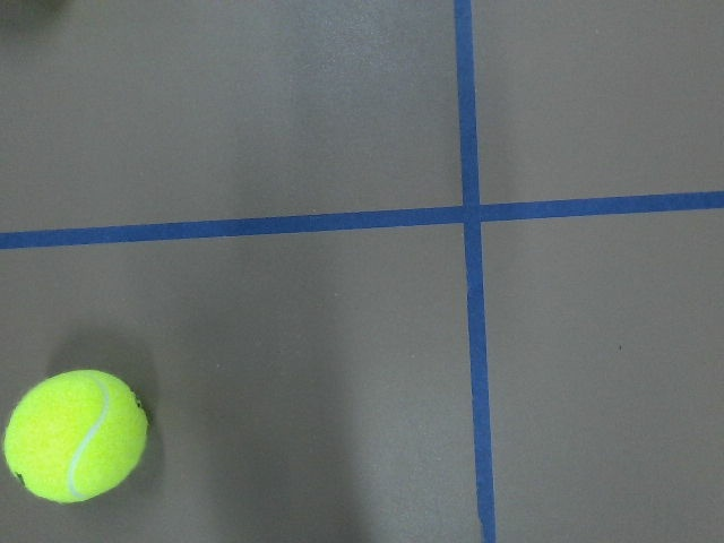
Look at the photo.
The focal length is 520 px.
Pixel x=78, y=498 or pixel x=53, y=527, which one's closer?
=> Pixel x=78, y=498
